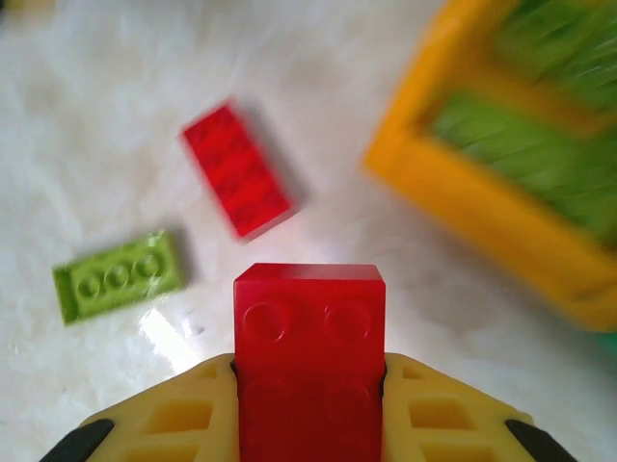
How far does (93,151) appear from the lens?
21.3 cm

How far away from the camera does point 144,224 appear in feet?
0.673

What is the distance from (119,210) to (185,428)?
0.172 m

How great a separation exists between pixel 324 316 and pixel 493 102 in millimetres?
151

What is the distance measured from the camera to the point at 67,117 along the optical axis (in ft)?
0.711

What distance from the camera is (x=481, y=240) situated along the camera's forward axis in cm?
15.4

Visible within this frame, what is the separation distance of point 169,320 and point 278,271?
0.441 ft

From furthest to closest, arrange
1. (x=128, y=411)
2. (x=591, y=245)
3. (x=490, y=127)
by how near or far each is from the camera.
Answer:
(x=490, y=127) → (x=591, y=245) → (x=128, y=411)

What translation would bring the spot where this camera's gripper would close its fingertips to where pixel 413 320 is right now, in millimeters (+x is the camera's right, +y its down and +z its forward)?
(50, 7, 92)

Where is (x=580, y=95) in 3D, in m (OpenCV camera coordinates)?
(0.124, -0.064, 0.171)

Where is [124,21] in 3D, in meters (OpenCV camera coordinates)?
(-0.107, -0.125, 0.219)

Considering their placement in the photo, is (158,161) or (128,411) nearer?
(128,411)

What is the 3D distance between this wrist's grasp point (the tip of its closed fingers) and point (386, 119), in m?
0.101

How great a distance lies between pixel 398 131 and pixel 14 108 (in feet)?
0.734

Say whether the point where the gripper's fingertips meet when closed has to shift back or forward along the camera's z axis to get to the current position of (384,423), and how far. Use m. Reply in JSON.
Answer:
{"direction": "back", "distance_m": 0.031}

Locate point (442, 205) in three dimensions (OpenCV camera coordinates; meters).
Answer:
(0.054, -0.012, 0.154)

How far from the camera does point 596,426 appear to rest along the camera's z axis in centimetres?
17.1

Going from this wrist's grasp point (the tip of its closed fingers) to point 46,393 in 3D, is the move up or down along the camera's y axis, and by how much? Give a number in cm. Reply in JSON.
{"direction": "down", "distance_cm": 4.9}

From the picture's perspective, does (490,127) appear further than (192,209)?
No

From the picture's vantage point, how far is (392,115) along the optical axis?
14.5 cm

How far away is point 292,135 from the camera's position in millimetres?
201

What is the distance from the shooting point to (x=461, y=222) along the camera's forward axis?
0.154 metres

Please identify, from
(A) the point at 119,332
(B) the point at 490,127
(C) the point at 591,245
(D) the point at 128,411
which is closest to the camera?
(D) the point at 128,411

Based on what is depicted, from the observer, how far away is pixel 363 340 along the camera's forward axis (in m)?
0.077

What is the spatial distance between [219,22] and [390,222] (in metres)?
0.148

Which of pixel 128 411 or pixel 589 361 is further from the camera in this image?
pixel 589 361

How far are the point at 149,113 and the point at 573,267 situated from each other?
21.6cm
